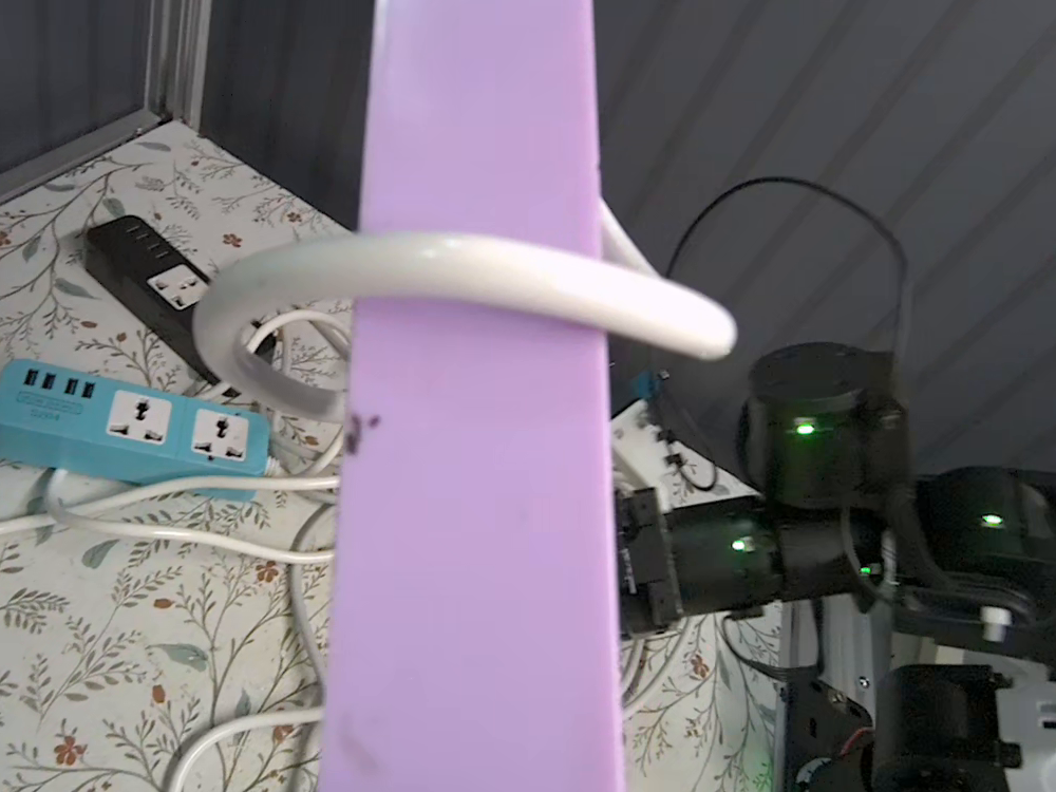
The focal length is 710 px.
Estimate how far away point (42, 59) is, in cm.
57.5
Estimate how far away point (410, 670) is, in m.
0.074
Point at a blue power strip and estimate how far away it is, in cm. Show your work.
Location: (106, 429)
Opposite edges: (118, 480), (138, 384)
Apparent size = sqrt((138 - 118)**2 + (480 - 384)**2) = 98 px
Real size ~ 5.8 cm
Distance = focal length * real size / apparent size = 710 * 5.8 / 98 = 42.0 cm
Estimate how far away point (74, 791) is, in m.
0.350
